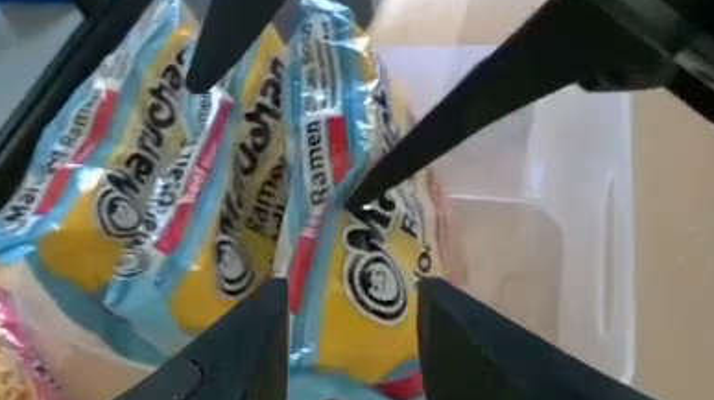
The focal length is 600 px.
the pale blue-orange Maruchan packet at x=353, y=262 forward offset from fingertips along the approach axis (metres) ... 0.049
